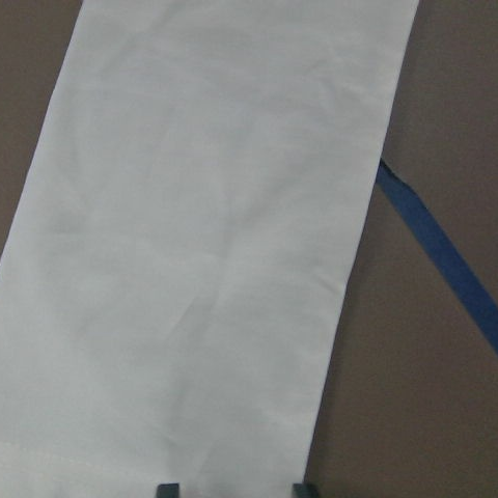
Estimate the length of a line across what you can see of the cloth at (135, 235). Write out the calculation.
Real span ≈ 12.5 cm
Opposite edges: (18, 207), (344, 286)
Span in pixels = sqrt((344 - 18)^2 + (286 - 207)^2) = 335 px
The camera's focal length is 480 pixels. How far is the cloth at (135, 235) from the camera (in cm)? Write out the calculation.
Depth = focal length * real span / span in pixels = 480 * 12.5 / 335 = 17.9 cm
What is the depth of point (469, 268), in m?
0.174
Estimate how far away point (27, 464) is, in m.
0.164
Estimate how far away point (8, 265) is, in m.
0.180
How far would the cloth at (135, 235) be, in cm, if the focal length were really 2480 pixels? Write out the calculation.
Depth = focal length * real span / span in pixels = 2480 * 12.5 / 335 = 92.5 cm
